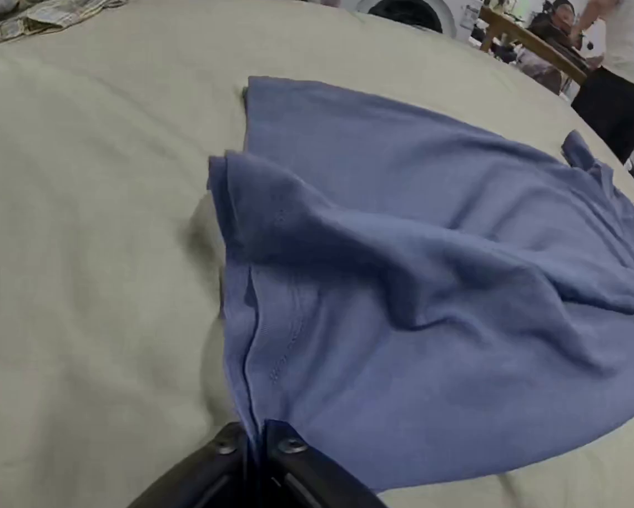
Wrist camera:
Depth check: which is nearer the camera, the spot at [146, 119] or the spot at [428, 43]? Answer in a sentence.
Depth-wise, of the spot at [146, 119] and the spot at [428, 43], the nearer is the spot at [146, 119].
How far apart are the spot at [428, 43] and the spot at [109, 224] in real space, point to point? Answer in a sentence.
Taking depth into account, the spot at [428, 43] and the spot at [109, 224] are 75.9 centimetres apart.
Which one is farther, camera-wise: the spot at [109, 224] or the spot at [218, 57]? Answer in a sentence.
Comparing how far the spot at [109, 224] and the spot at [218, 57] are from the camera, the farther is the spot at [218, 57].
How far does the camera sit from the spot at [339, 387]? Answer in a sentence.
The picture puts the spot at [339, 387] at a depth of 13.2 centimetres.
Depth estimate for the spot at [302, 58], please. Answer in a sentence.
The distance from the camera to the spot at [302, 58] is 32.2 centimetres.
